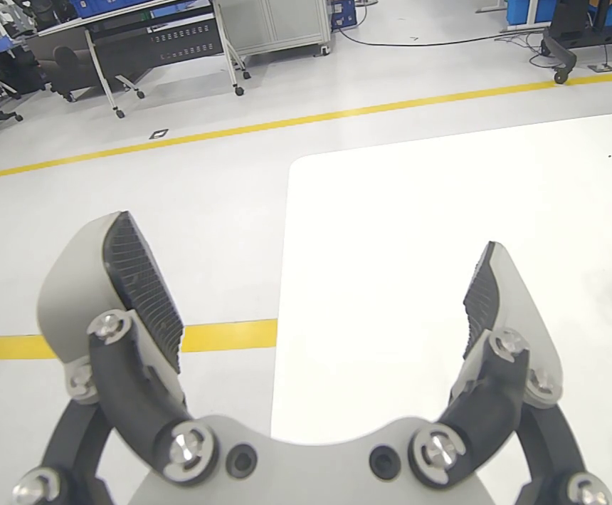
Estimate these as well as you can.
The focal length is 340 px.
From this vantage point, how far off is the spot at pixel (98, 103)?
10.4 ft
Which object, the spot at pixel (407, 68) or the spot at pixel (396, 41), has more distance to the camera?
The spot at pixel (396, 41)
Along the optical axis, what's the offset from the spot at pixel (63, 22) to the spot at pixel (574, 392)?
-7.7 ft
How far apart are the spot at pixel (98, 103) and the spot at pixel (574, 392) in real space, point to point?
13.0 ft
